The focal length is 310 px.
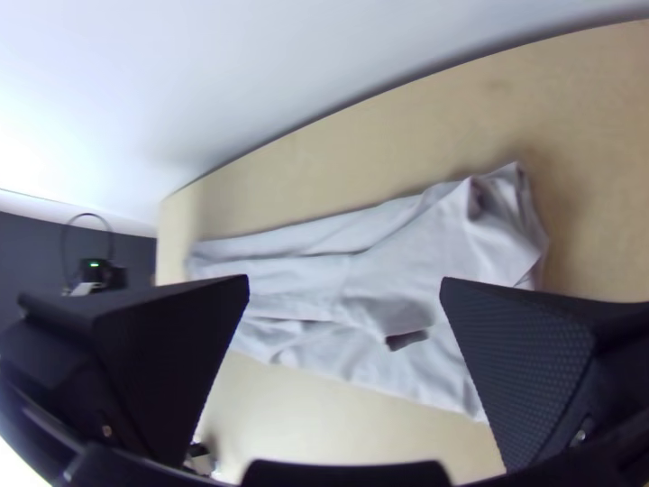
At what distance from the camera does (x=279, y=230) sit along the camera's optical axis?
1.436ft

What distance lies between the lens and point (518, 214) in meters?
0.221

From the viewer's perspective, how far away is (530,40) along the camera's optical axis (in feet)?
0.799

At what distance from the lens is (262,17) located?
241 mm

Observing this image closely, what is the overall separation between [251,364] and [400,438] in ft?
0.877

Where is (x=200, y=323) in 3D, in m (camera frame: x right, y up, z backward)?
(-0.034, -0.022, -0.078)

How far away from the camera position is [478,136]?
0.259 metres

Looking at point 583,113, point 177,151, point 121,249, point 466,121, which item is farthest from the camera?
point 121,249

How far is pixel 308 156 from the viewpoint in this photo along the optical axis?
1.356 ft

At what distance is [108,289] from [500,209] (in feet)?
2.189

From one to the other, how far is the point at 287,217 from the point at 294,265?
68 millimetres

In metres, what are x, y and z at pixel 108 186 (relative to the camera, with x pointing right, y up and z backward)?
(-0.561, 0.127, -0.649)

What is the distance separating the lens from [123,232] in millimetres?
1512

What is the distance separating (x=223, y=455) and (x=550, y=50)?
0.868m

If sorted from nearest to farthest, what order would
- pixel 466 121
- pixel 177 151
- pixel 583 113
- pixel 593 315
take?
pixel 593 315 < pixel 583 113 < pixel 466 121 < pixel 177 151

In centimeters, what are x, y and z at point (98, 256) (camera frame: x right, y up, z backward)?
(-131.2, -12.0, -145.2)

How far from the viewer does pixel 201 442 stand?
0.611m

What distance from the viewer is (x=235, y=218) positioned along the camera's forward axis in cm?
52.1

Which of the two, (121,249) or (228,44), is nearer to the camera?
(228,44)

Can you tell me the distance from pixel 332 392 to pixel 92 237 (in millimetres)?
1738

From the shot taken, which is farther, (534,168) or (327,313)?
(327,313)

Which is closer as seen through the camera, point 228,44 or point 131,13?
point 131,13

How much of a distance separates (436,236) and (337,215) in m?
0.129
